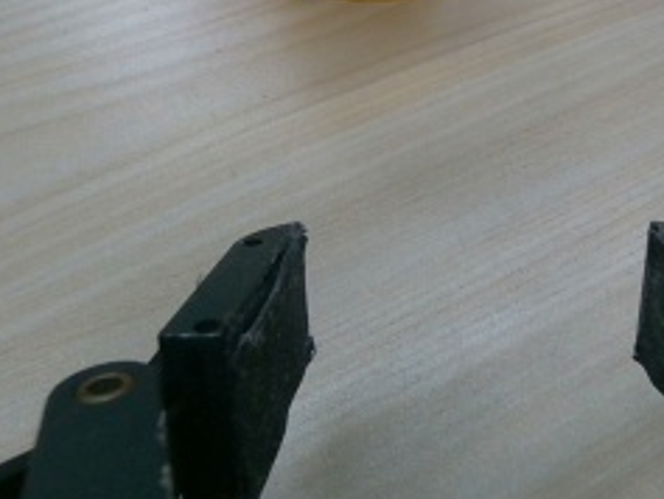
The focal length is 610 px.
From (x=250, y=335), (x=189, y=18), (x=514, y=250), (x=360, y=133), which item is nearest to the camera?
(x=250, y=335)

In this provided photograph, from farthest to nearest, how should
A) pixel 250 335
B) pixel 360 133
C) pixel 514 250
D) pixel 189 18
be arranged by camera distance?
pixel 189 18 → pixel 360 133 → pixel 514 250 → pixel 250 335

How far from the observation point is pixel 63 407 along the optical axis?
6.9 centimetres

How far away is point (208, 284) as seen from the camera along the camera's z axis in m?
0.083

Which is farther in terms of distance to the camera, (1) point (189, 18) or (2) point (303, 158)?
(1) point (189, 18)

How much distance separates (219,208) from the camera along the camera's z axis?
16.1 cm

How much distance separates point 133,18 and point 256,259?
145 millimetres

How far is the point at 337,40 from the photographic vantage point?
190 mm

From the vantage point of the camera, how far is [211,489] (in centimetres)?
7.5

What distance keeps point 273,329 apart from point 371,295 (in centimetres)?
6.3

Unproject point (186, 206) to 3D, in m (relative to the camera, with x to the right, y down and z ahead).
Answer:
(-0.036, -0.011, 0.162)

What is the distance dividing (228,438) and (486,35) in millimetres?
157

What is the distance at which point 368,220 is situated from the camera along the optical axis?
0.509 ft

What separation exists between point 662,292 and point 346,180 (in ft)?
0.303

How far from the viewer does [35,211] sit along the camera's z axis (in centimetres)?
16.5

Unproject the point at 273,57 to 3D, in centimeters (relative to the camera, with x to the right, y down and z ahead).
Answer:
(-1.7, -5.9, 18.8)

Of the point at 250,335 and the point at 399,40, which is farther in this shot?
the point at 399,40

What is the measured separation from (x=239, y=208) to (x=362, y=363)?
0.172ft

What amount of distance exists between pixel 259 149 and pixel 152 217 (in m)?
0.032

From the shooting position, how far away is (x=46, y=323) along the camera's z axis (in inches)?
5.86

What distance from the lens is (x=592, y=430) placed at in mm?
124

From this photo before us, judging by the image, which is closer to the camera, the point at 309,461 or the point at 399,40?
the point at 309,461

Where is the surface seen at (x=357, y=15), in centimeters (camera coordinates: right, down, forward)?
(0.8, -7.6, 19.6)
